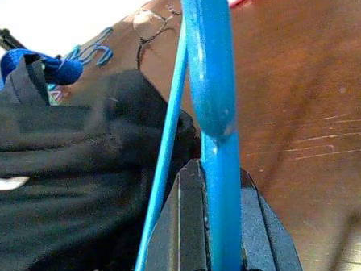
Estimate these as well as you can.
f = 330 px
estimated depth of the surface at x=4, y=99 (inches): 13.7
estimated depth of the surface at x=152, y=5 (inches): 27.4
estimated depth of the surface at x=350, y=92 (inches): 8.0
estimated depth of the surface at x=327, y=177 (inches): 7.0
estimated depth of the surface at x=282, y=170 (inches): 7.8
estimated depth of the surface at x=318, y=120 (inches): 8.1
